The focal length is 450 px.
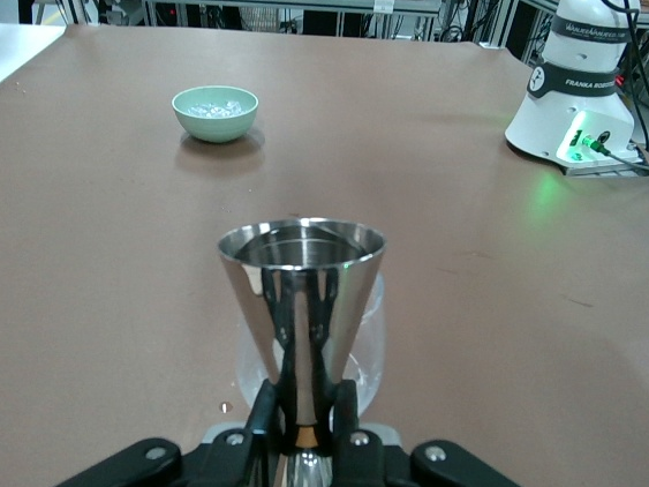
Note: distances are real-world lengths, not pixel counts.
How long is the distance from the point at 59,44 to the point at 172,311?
0.979 metres

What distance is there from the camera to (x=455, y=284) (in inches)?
19.41

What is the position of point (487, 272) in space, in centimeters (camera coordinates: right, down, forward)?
(18.8, 3.4, 51.2)

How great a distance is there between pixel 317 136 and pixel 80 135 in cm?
38.2

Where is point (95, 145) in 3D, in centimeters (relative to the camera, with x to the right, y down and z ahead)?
(-35.4, -15.0, 69.9)

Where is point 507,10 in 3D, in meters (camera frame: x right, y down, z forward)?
(0.526, -0.666, 1.275)

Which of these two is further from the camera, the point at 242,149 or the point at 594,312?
the point at 242,149

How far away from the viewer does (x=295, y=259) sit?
134 millimetres

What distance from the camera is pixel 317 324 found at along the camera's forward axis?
0.352 feet

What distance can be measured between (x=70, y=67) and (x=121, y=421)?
0.890 meters

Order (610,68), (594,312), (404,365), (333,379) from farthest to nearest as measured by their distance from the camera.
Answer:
(610,68)
(594,312)
(404,365)
(333,379)

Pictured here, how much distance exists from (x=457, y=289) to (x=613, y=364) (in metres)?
0.164

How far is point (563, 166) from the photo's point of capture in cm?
73.1

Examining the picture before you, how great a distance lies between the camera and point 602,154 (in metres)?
0.719

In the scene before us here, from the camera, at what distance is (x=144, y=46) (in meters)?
1.117

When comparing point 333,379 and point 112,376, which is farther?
point 112,376

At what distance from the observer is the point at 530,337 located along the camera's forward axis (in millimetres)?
437

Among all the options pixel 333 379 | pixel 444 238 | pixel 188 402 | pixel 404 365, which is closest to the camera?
pixel 333 379

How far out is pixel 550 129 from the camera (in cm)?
71.4

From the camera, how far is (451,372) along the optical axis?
15.79 inches

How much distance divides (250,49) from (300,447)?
1166 millimetres

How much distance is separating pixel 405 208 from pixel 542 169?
0.934ft
